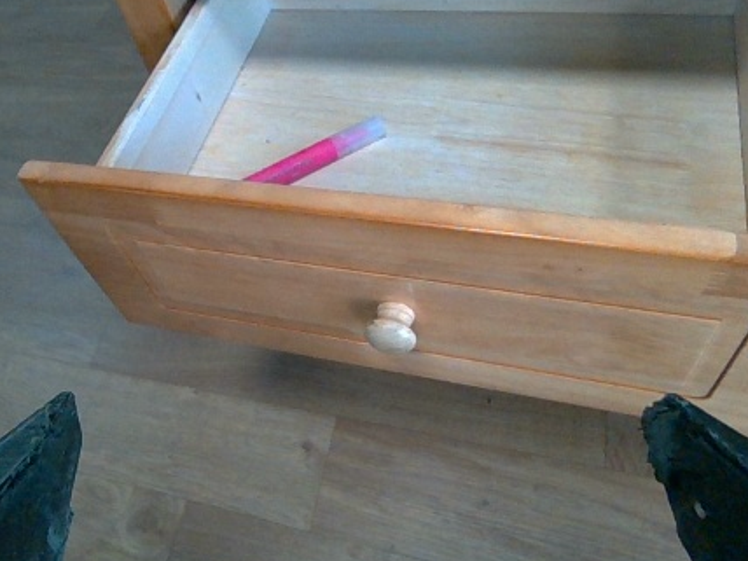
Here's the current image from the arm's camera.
1. Measure the sideways offset of the top drawer seen at [602, 142] from the jaws.
Measured sideways from the fingers, the position of the top drawer seen at [602, 142] is 7.0 in to the right.
2. How far must I translate sideways so my jaws align with the knob?
In the left-right direction, the knob is displaced from the claw by 1.4 in to the right.
3. How long is a straight line from the fingertips to the pink marker?
From the end effector fingertips to the pink marker it is 14.0 in.
